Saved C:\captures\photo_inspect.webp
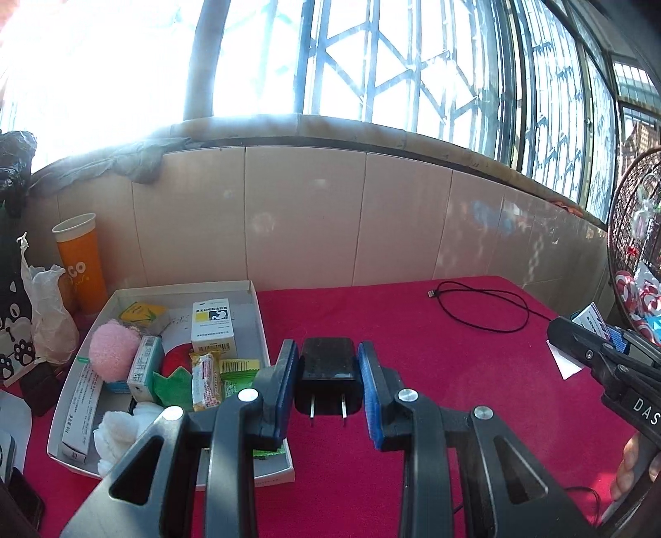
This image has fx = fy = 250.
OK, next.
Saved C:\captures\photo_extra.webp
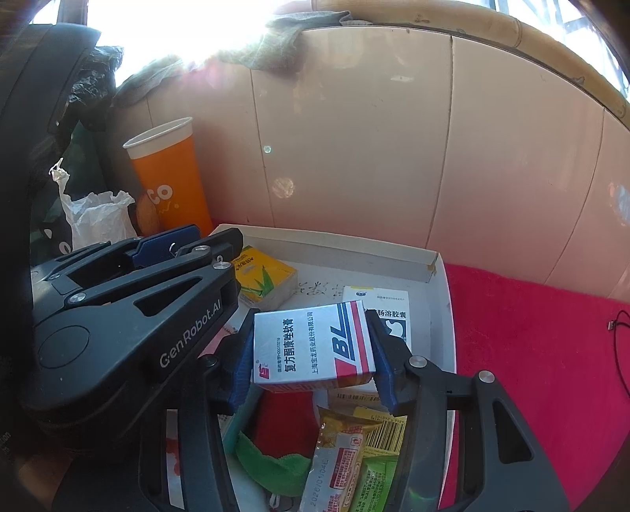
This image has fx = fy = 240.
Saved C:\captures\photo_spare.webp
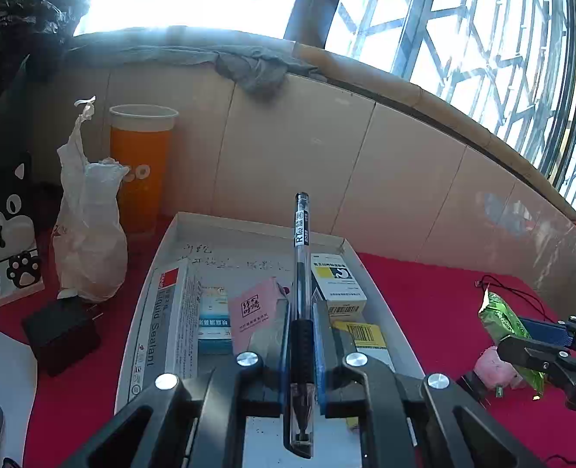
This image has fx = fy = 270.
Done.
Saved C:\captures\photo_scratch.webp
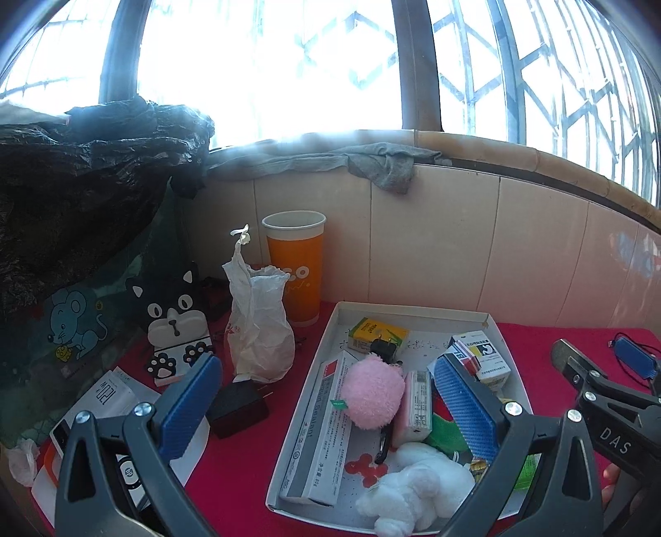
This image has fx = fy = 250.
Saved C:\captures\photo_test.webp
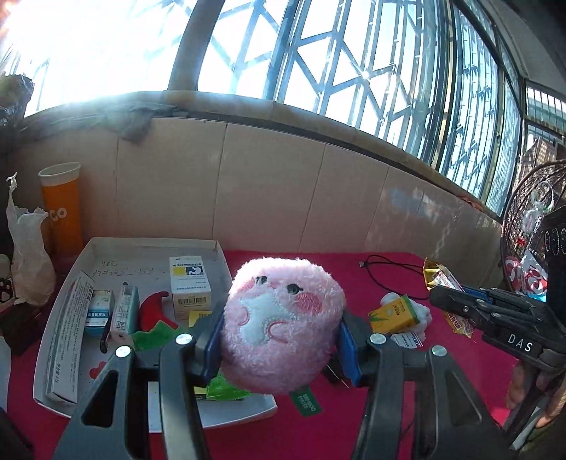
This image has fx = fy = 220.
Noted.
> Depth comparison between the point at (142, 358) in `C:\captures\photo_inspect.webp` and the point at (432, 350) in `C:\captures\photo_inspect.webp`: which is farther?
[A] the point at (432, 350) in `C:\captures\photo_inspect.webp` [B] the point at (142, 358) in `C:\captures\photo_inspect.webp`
A
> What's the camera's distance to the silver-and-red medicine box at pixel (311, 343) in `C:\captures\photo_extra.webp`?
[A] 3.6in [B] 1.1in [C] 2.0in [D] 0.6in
A
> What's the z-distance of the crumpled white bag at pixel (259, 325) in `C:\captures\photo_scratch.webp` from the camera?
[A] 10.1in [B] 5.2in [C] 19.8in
A
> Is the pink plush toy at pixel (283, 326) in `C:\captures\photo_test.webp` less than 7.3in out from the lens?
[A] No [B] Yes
B
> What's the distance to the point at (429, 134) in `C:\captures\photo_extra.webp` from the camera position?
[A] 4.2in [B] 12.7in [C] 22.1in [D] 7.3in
D
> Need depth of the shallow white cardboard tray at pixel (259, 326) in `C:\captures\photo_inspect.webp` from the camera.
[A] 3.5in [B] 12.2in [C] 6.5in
B
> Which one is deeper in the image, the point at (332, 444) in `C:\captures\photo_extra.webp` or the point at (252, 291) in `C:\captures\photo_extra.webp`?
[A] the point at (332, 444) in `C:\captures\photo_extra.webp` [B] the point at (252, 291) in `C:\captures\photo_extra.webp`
B
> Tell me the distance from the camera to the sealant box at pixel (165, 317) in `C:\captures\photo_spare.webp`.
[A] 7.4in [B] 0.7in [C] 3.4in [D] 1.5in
A
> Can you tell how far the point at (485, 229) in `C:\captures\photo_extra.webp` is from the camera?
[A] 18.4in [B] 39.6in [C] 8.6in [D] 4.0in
C
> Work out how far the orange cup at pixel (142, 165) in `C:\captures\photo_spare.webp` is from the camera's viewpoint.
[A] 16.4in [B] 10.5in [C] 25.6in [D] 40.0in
B
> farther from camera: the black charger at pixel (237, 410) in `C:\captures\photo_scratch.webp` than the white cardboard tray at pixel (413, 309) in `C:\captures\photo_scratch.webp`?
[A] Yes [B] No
B
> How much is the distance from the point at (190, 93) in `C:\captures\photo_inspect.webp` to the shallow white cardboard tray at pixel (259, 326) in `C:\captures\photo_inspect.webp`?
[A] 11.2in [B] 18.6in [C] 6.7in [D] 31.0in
B
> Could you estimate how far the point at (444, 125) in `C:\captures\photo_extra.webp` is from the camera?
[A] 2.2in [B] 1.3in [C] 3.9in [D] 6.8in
D
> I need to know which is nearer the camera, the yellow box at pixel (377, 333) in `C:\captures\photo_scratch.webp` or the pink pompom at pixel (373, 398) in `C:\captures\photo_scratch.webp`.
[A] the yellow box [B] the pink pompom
B
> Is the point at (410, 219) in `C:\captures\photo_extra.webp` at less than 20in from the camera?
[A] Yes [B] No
A
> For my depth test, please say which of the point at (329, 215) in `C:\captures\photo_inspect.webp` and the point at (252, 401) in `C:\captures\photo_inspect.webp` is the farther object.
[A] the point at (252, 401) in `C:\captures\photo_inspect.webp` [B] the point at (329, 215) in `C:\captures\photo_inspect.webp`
B
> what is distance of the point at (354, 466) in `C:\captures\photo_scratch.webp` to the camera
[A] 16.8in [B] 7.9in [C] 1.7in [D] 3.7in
B
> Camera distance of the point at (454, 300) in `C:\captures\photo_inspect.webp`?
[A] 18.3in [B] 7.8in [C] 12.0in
A
